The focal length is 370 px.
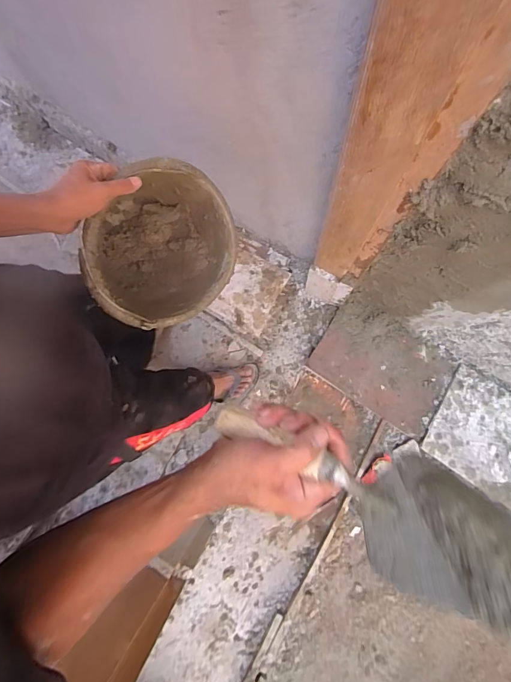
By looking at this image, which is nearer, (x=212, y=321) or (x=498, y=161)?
(x=498, y=161)

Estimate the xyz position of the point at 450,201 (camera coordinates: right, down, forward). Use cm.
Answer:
(30.0, -21.8, 50.4)

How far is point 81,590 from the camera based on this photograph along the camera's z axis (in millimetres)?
368

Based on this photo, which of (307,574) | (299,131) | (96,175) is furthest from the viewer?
(307,574)

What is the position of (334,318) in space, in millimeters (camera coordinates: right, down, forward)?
(279, -105, 1246)

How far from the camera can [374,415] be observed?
1235 mm

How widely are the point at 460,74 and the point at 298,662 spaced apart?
4.672ft

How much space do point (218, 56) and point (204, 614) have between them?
1.365 meters

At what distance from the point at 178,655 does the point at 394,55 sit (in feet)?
4.693

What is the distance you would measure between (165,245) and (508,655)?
143.4cm

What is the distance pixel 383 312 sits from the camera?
119.7 cm

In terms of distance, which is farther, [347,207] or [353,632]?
[353,632]

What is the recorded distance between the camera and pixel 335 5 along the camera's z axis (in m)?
0.335

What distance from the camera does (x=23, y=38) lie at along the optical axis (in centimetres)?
98.1

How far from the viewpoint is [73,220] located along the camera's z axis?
49.5 centimetres

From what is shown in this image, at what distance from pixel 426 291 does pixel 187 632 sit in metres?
1.118

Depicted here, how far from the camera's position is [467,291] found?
0.742 meters

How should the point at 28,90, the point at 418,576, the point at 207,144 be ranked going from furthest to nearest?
the point at 28,90
the point at 207,144
the point at 418,576

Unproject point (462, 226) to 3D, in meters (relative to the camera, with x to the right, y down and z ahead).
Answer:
(0.336, -0.192, 0.538)

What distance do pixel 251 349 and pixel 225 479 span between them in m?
0.962

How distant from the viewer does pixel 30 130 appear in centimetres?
151.9

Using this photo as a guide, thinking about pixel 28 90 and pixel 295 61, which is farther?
pixel 28 90

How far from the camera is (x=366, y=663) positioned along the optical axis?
3.957ft
